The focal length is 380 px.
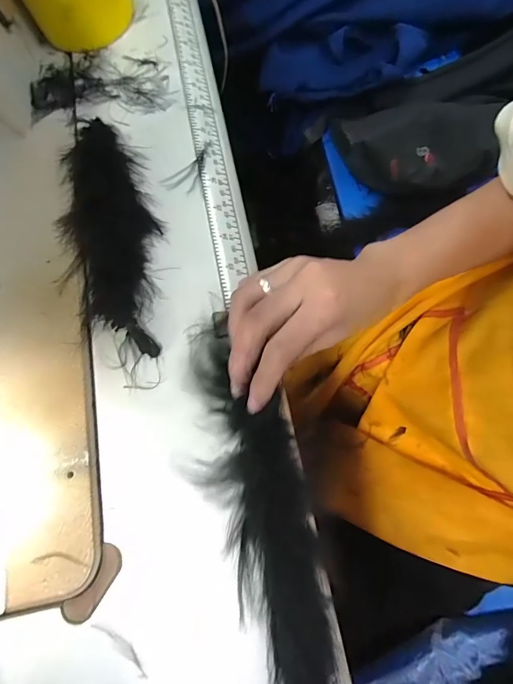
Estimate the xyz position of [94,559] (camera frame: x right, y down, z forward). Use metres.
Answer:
(-0.093, 0.124, 0.234)

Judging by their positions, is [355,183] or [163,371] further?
[355,183]

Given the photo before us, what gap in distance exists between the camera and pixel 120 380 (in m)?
0.254

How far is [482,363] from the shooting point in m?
0.296

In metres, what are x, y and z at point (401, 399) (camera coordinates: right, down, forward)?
(0.140, 0.053, 0.366)

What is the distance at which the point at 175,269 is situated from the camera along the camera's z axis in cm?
26.9

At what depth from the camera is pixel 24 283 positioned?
0.275 metres

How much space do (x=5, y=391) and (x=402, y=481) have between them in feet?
1.109

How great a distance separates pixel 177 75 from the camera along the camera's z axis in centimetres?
30.7

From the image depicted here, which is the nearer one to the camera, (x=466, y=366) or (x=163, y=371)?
(x=163, y=371)

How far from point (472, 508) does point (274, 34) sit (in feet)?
2.416

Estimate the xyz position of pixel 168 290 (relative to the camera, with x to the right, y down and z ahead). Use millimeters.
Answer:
(-61, -37, 264)

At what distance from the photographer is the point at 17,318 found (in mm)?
270

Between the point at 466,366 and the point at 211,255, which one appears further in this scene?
the point at 466,366

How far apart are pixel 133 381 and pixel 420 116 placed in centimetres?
56.2

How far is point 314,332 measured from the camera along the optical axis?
0.695 feet

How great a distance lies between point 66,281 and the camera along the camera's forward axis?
27.3cm

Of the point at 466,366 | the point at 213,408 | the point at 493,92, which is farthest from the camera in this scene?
the point at 493,92

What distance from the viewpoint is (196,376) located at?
0.816 ft

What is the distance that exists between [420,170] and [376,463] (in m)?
0.400

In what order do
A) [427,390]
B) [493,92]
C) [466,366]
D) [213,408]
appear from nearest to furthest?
[213,408] < [466,366] < [427,390] < [493,92]

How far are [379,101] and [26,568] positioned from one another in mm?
692

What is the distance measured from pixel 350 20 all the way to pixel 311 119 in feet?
0.627
